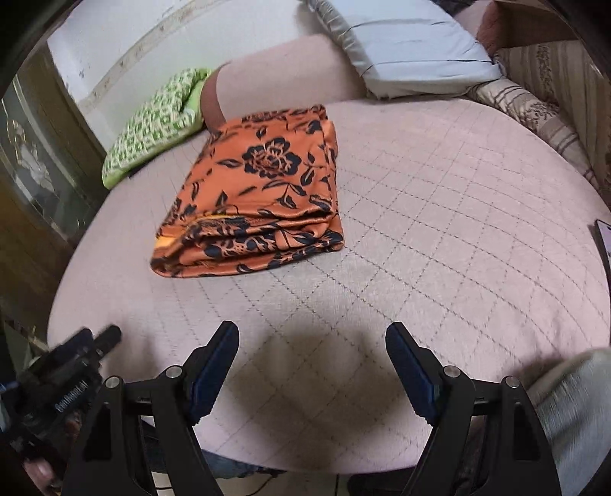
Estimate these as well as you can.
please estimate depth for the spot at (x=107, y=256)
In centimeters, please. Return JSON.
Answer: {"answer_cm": 38.9}
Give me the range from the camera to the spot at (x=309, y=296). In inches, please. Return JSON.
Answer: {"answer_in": 8.0}
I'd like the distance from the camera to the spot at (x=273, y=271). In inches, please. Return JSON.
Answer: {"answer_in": 9.0}
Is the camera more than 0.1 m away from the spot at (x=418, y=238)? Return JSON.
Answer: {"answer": true}
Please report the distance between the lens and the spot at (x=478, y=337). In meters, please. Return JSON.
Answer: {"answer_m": 0.133}
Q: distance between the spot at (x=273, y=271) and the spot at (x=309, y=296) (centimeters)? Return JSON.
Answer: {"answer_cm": 4.9}
